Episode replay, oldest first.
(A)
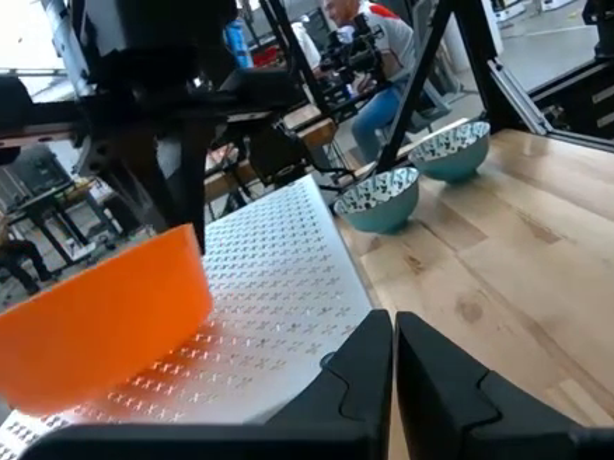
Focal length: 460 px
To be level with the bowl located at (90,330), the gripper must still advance 56 mm.
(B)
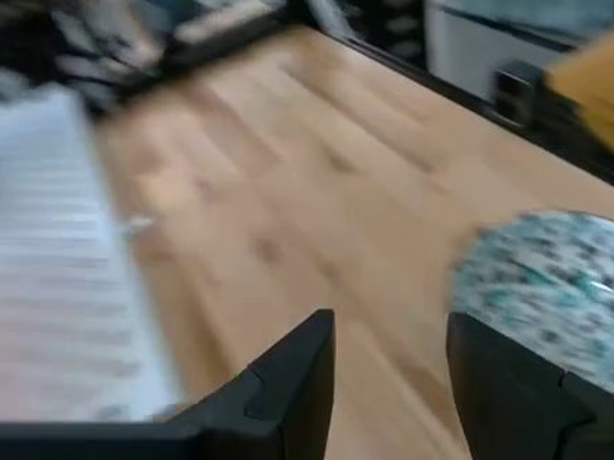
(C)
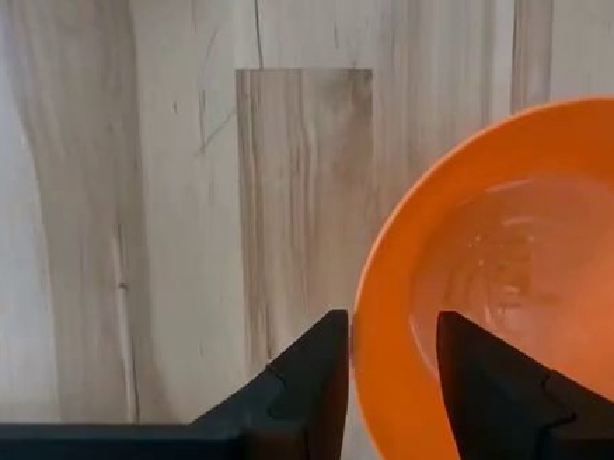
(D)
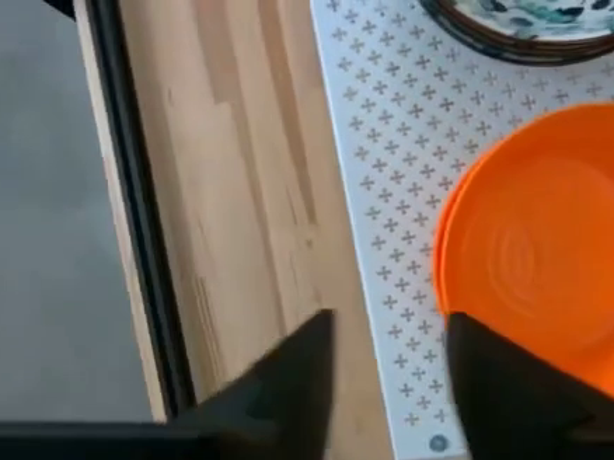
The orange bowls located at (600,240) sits 141 mm from the gripper's fingertips.
